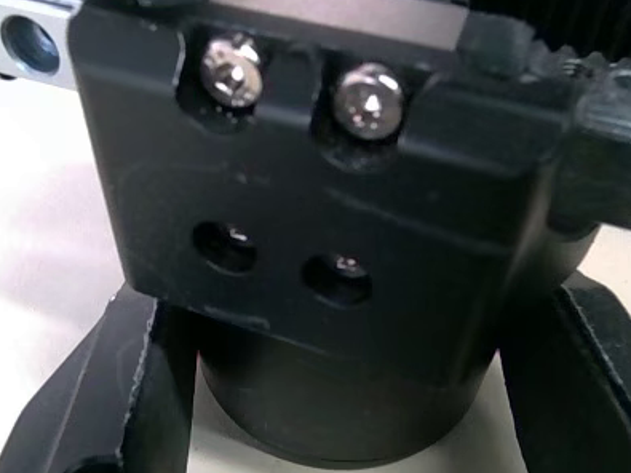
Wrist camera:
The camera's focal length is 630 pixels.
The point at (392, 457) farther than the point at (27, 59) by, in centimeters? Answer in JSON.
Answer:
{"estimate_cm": 2.5}
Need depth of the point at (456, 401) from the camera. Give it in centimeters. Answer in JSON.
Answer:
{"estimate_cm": 7.8}
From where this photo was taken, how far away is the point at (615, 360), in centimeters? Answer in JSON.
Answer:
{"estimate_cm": 6.5}
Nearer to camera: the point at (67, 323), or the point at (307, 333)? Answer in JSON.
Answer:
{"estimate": "point at (307, 333)"}
